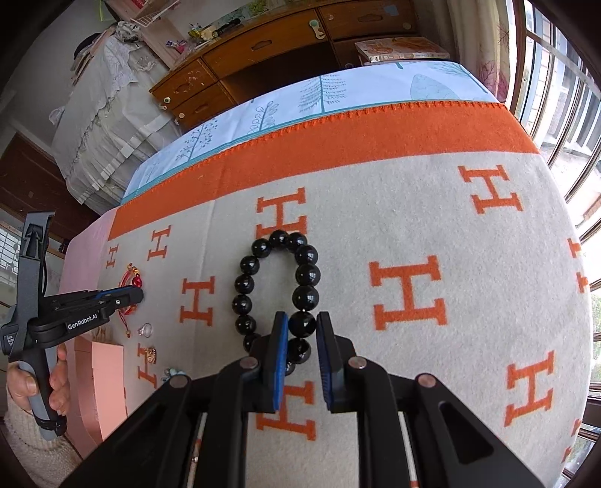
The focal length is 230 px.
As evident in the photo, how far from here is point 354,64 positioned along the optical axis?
2.037 ft

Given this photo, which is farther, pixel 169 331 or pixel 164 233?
pixel 164 233

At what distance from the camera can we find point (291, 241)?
0.534 feet

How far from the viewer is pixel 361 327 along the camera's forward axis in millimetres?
133

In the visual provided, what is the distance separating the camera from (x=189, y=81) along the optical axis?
69.4 cm

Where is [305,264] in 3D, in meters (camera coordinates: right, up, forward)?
(0.003, -0.004, 0.145)

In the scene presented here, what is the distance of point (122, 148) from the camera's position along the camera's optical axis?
898mm

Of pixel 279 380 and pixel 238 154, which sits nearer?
pixel 279 380

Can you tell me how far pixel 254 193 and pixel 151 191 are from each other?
0.776ft

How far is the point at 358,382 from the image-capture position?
71 millimetres

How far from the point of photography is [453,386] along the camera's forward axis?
3.87 inches

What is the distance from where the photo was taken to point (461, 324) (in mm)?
109

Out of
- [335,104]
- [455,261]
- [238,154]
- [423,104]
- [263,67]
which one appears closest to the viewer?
[455,261]

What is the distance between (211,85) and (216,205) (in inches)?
36.49

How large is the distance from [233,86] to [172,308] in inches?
41.18

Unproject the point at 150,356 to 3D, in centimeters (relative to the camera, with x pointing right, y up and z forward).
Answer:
(-16.4, -10.6, 19.3)

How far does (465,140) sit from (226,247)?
237 mm

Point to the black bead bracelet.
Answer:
(278, 285)
